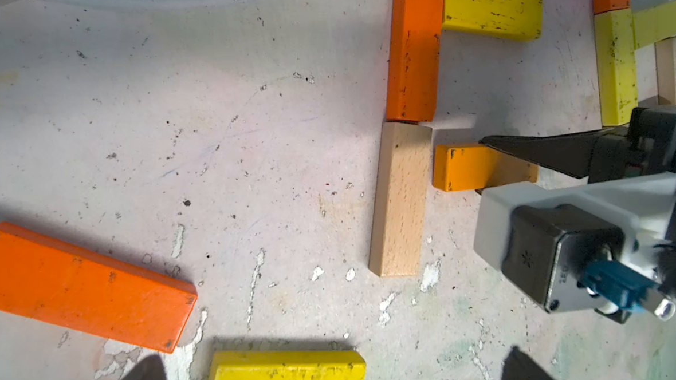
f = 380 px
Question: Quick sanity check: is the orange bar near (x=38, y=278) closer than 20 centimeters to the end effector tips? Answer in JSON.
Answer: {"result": true}

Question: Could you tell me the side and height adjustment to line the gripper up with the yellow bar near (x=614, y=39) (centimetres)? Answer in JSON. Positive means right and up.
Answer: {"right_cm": 23.0, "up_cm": 1.4}

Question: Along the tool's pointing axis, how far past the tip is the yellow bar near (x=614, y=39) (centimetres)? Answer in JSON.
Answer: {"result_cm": 25.3}

